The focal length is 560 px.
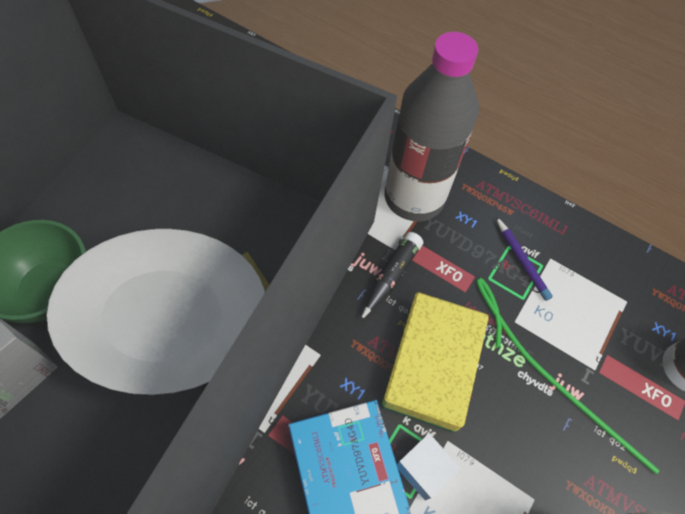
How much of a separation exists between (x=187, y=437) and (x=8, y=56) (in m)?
0.347

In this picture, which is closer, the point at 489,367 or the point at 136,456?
the point at 136,456

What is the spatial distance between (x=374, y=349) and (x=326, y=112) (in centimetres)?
20.1

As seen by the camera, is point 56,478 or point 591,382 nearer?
point 56,478

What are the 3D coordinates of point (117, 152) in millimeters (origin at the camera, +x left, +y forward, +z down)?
(225, 559, -104)

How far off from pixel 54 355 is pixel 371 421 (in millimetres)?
266

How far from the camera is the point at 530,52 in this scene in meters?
1.970

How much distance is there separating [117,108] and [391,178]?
29.8 cm

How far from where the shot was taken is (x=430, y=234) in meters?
0.535

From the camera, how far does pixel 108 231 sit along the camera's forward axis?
0.517 m

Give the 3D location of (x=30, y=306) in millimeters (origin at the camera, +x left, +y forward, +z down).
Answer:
(266, 476, 42)

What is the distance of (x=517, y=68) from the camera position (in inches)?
76.06

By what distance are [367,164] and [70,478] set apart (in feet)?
1.054

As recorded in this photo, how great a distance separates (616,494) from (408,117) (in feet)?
1.094

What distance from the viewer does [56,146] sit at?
0.526 metres

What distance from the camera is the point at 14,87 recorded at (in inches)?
17.89

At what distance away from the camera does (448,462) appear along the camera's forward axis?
413 mm

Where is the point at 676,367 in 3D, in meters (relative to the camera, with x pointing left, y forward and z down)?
(-0.279, 0.466, 0.092)

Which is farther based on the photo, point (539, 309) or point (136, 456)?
point (539, 309)

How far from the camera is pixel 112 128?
573 mm

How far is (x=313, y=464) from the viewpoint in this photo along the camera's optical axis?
1.345 ft
